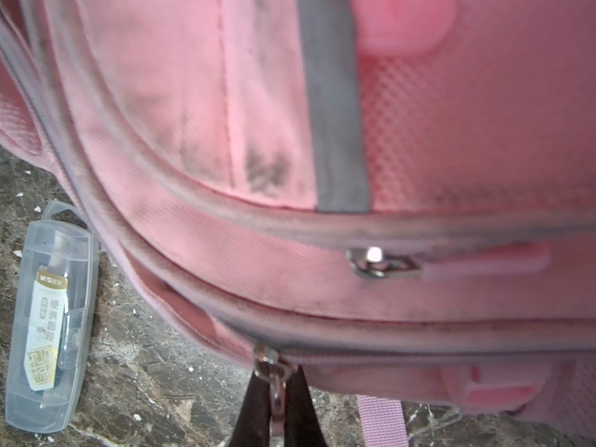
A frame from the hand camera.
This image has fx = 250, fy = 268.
Am I right that the surface at (154, 412) is closer to the camera than the surface at (249, 192), or not?
no
What's the distance between the surface at (53, 333) and the surface at (65, 399) in mm? No need to be exact. Digits only.
45
Depth of the surface at (47, 266) from the viewer in mm? No need to be exact. Digits only.
140
distance the surface at (154, 412) and the surface at (19, 305)
Use mm. No need to be exact. Digits only.
110
